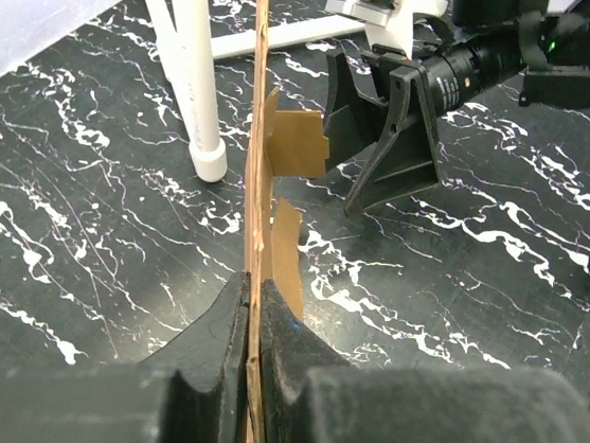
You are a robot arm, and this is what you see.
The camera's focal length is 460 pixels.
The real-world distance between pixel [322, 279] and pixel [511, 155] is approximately 0.270 m.
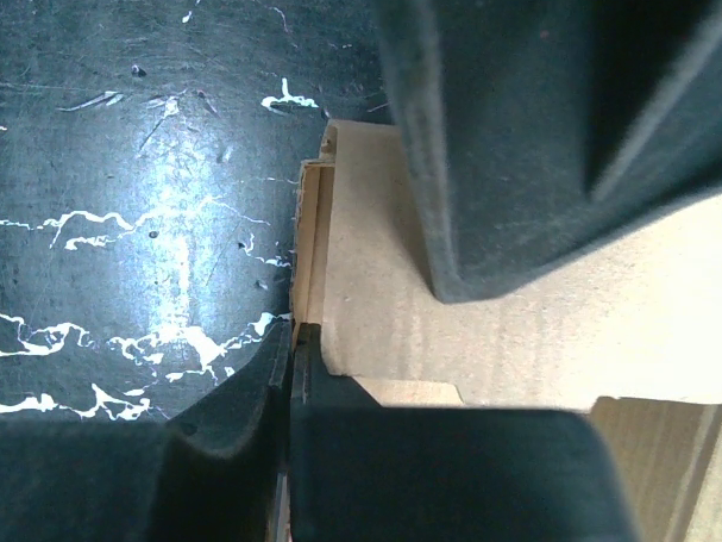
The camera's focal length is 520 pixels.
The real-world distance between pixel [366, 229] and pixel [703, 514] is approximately 0.106 m.
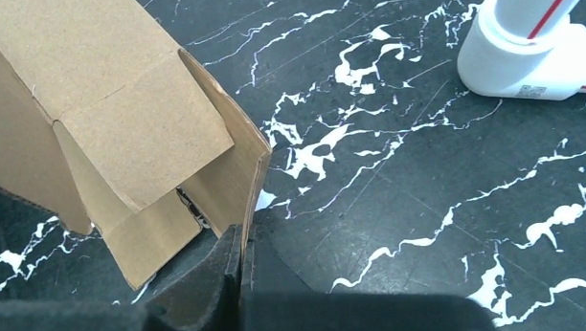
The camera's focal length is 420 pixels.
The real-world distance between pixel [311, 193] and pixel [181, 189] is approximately 0.065 m.
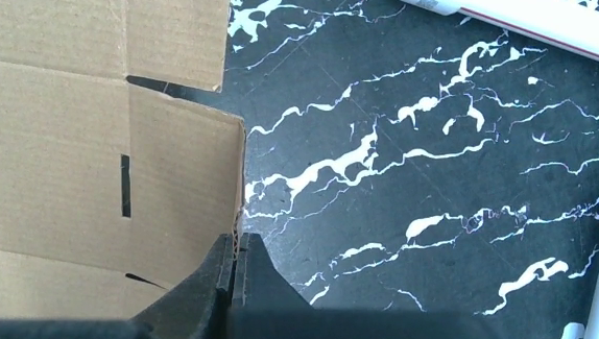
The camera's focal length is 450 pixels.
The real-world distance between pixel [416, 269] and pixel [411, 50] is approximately 0.134 m.
